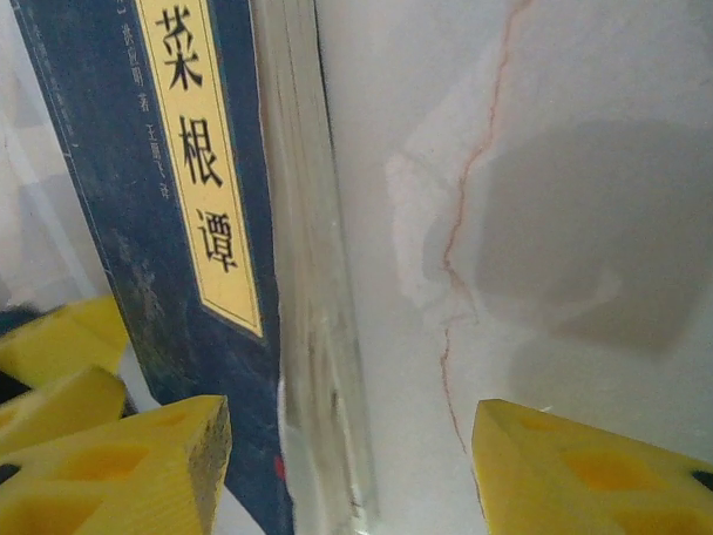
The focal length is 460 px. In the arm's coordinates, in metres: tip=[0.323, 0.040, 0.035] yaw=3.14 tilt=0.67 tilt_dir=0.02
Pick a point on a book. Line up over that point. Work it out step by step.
Book: at (180, 78)
Where the gripper would land: (415, 356)
Error right in the picture ≈ -0.059 m
Error up in the picture ≈ 0.060 m
Picture right, in the arm's axes = (cos(yaw), sin(yaw)) = (cos(3.14), sin(3.14)) = (-1.000, 0.002)
Picture up, in the arm's axes = (-sin(yaw), cos(yaw)) = (-0.002, -1.000)
Move = error right * picture right + error up * picture up = -0.059 * (-1.000, 0.002) + 0.060 * (-0.002, -1.000) = (0.059, -0.060) m
Goal = tip + move = (0.323, 0.040) + (0.059, -0.060) = (0.382, -0.020) m
Distance to move = sqrt(0.059^2 + (-0.060)^2) = 0.084 m
Lined up to begin with (within 0.02 m)? 0.084 >= 0.02, so no
